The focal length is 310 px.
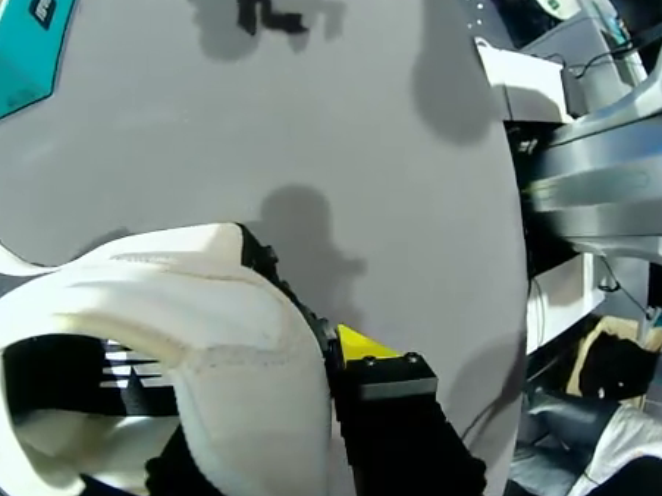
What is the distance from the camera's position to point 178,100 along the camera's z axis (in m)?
0.28

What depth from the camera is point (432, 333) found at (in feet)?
1.18

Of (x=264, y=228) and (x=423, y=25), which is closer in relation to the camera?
(x=264, y=228)

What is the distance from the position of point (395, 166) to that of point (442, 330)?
21.0 centimetres

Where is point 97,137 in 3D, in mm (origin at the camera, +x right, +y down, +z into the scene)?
(-267, -118, 263)

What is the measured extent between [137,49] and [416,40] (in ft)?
1.20

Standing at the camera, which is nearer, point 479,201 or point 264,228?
point 264,228

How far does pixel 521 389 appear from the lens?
406 millimetres

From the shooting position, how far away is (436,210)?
0.35m

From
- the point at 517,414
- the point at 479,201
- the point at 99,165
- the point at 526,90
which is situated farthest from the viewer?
the point at 526,90

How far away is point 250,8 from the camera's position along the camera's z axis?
291 millimetres

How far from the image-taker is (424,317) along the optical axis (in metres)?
0.36

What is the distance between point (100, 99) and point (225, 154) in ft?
0.60

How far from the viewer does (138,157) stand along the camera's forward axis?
0.28m

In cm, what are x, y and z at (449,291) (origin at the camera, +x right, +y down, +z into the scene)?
(14.6, 5.6, 36.3)

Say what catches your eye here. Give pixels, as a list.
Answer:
- white shoe [237, 349]

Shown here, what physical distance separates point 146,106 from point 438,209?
36.1cm

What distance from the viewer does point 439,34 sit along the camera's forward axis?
34.9cm
